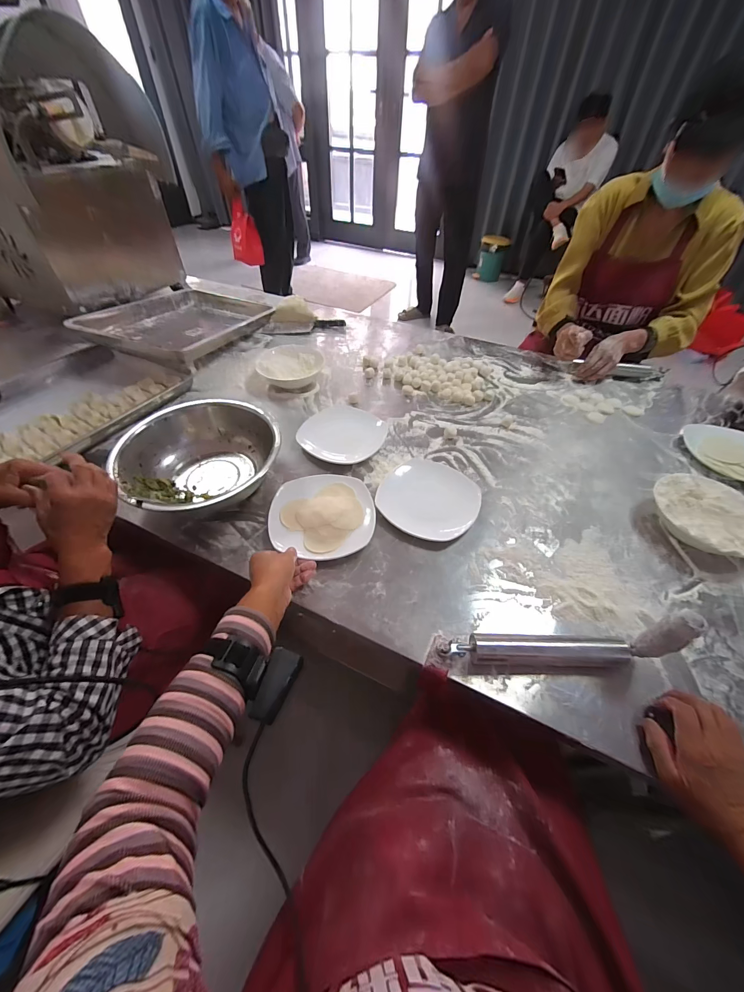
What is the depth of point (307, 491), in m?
0.588
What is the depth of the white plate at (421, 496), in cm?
63.1
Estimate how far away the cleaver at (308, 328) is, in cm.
111.2
